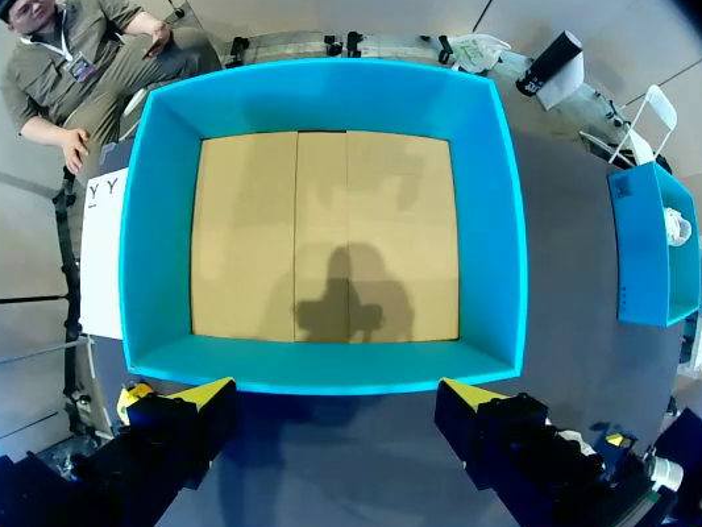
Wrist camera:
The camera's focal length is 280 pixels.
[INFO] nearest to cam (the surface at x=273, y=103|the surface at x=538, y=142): the surface at x=273, y=103
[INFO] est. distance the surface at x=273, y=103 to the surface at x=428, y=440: 0.494 meters
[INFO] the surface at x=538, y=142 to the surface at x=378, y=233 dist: 0.344 meters
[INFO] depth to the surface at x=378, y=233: 0.344 meters
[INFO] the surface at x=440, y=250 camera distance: 0.347 meters
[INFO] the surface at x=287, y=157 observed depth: 0.342 meters
